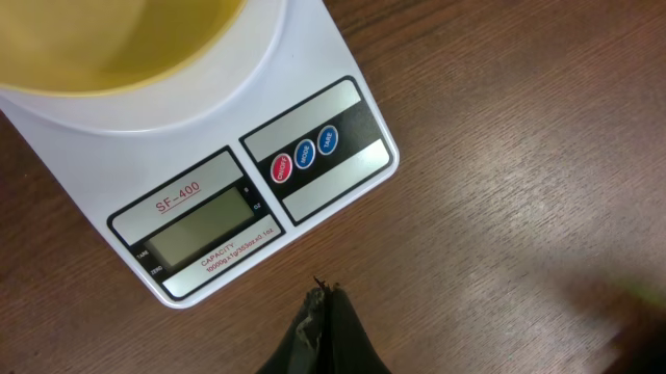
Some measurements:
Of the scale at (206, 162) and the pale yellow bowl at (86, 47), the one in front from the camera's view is the pale yellow bowl.
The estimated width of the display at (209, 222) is 2 centimeters.
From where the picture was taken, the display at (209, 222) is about 17 centimeters away.
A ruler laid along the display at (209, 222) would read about 5 centimeters.
